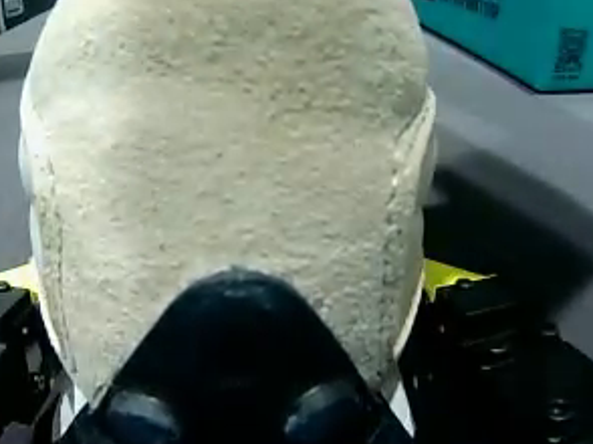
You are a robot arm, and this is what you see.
Q1. The spot at pixel column 513, row 152 vs the spot at pixel column 507, row 114: is the first one nearer the camera? Answer yes or no.
A1. Yes

Q2. how far away is the spot at pixel column 489, row 63 from the camera in this shot
(Unit: inches) A rough figure will do.
A2. Around 16 inches

Q3. Could you check if the spot at pixel column 452, row 190 is closer to the camera than 5.3 inches? Answer yes or no.
A3. No

Q4. Seen from the camera, which is farther off, the spot at pixel column 499, row 23 or the spot at pixel column 17, row 319?
A4. The spot at pixel column 499, row 23

